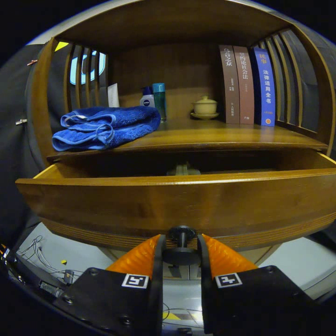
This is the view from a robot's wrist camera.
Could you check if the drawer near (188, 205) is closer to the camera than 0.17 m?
yep
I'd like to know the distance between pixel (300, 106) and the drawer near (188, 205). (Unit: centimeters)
Close to 34.3 cm.
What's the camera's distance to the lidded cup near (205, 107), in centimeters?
Maybe 38.9 cm.
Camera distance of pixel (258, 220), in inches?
It's 4.9 in away.
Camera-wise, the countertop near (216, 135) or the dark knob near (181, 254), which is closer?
The dark knob is closer to the camera.
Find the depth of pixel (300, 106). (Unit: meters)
Roughly 0.209 m from the viewpoint.
